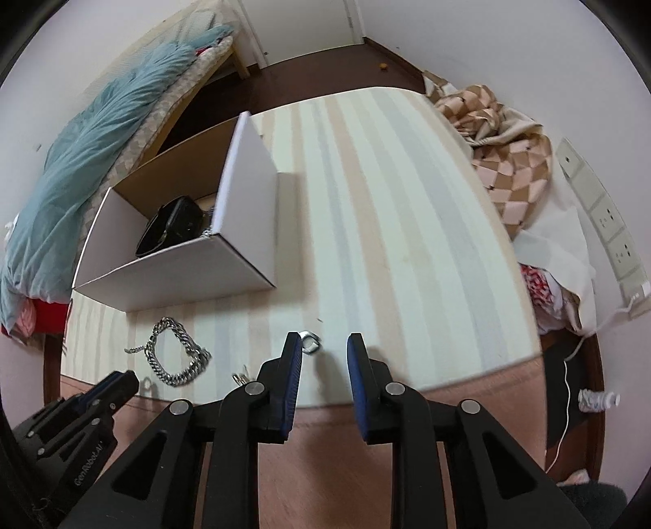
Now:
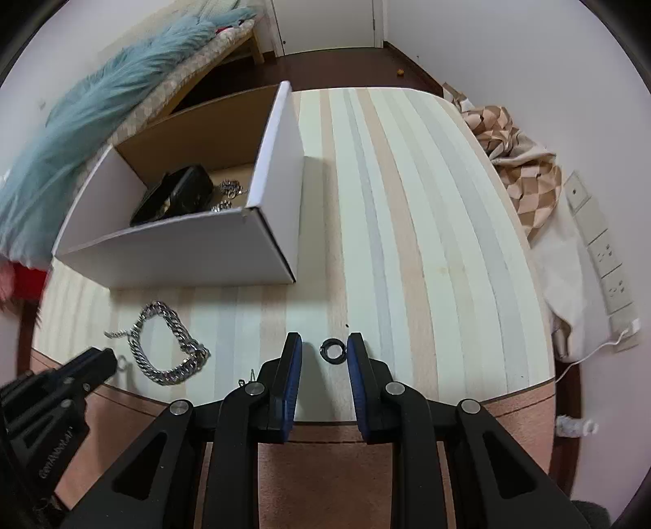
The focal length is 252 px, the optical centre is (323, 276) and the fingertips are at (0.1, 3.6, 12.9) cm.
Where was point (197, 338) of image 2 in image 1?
[200, 344]
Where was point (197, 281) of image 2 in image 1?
[195, 296]
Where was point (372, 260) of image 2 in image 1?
[340, 259]
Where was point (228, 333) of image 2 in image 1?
[224, 336]
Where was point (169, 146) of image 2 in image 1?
[160, 182]
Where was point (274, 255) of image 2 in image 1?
[248, 269]
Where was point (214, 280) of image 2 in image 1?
[208, 294]
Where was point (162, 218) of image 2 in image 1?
[161, 246]
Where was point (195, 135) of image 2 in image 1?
[179, 169]
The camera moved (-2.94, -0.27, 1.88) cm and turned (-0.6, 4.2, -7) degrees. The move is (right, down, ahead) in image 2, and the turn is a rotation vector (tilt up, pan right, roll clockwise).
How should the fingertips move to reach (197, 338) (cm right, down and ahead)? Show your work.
Same point in image 1: (200, 344)
Lens distortion: too large to triangulate
Depth ≈ 14.0 cm
Right of the camera ≈ -7.9 cm
Down from the camera ≈ 3.9 cm
Offset = (right, down, depth) - fingertips = (-7.9, 3.9, 14.0) - (0.1, 3.6, 12.9) = (-8.0, 0.3, 1.1) cm
Between the fingers? no
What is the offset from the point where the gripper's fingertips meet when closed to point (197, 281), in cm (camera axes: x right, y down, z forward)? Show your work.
Same point in image 1: (195, 296)
Lens distortion: too large to triangulate
Depth ≈ 14.4 cm
Right of the camera ≈ -8.0 cm
Down from the camera ≈ 0.3 cm
Offset = (right, down, depth) - fingertips = (-8.0, 0.3, 14.4) - (0.1, 3.6, 12.9) = (-8.1, -3.3, 1.5) cm
Between the fingers? no
